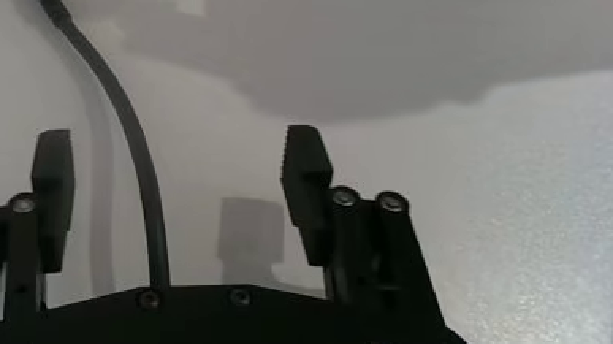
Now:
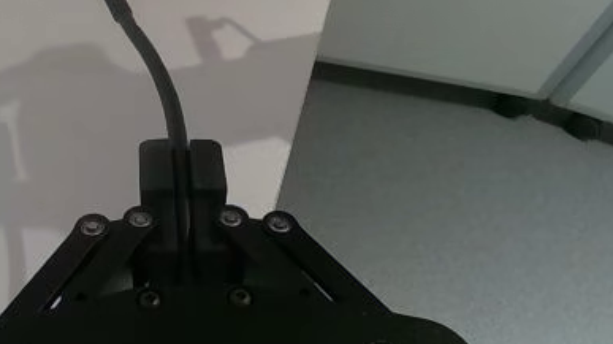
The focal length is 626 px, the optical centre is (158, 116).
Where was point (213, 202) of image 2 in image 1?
on the gripper
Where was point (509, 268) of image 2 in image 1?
out of view
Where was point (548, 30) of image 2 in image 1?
out of view
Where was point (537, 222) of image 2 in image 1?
out of view
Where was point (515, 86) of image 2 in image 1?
out of view
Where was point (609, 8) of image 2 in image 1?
out of view
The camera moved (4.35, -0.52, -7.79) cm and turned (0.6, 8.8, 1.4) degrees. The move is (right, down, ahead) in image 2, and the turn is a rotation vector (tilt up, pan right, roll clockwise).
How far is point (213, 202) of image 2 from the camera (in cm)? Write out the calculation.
Same point in image 1: it moves with the camera, so can't triangulate
Depth by eye ≈ 15.9 cm
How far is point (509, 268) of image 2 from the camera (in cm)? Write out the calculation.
Same point in image 1: out of view, so can't triangulate
Depth by eye ≈ 117.0 cm
